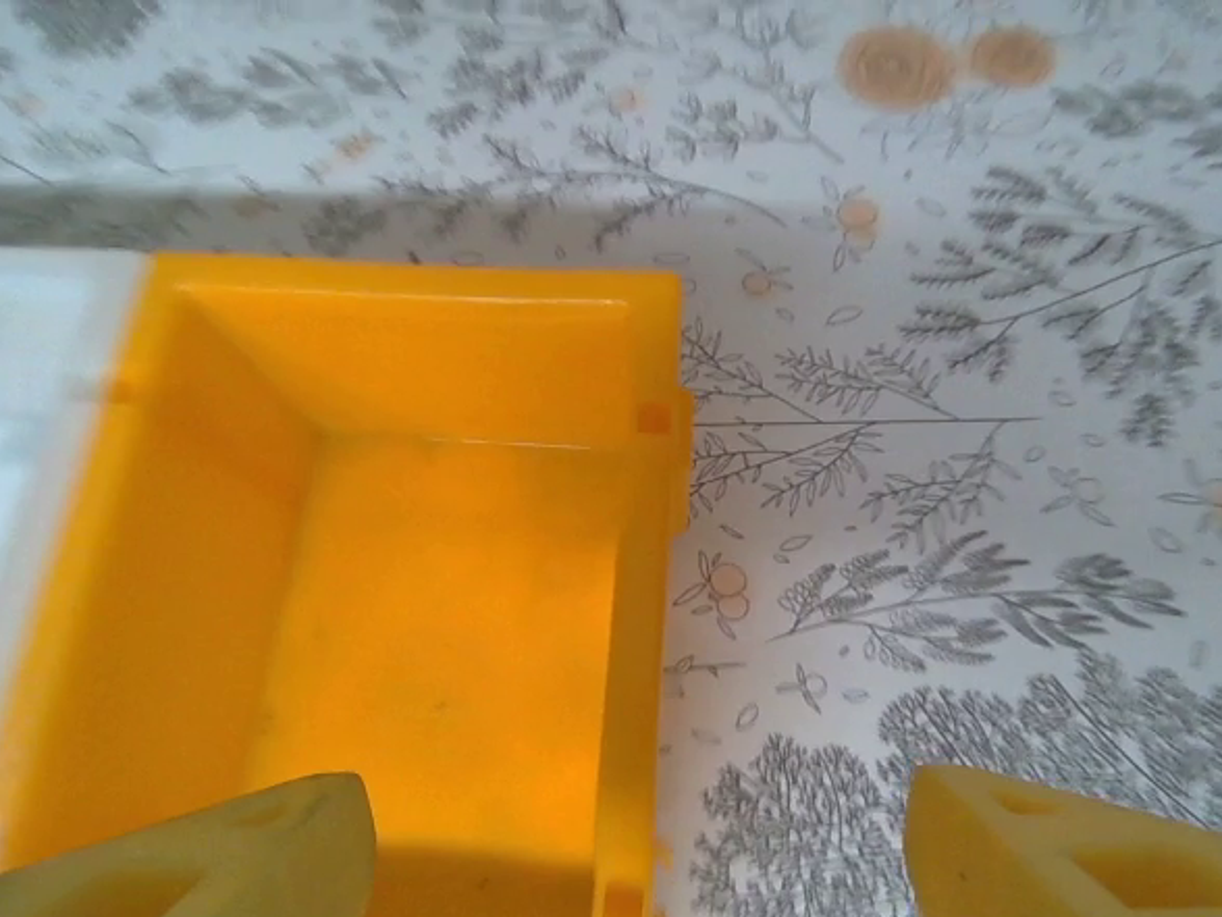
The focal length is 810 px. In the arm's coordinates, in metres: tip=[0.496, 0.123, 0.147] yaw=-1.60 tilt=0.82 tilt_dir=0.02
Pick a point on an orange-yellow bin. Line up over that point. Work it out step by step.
Orange-yellow bin: pixel (649, 624)
Going straight down, the gripper lands at: (654, 813)
Gap right in the picture ≈ 0.000 m
Gap up in the picture ≈ 0.032 m
Picture right, in the arm's axes = (cos(yaw), sin(yaw)) = (cos(-1.60), sin(-1.60)) = (-0.029, -1.000)
Picture up, in the arm's axes = (-sin(yaw), cos(yaw)) = (1.000, -0.029)
Move = gap right × picture right + gap up × picture up = 0.000 × (-0.029, -1.000) + 0.032 × (1.000, -0.029) = (0.032, -0.001) m
Target = tip + move = (0.496, 0.123) + (0.032, -0.001) = (0.528, 0.122) m
Length of the move = √(0.032² + (-0.001)²) = 0.032 m
Lined up already (within 0.02 m)? 0.032 ≥ 0.02, so no
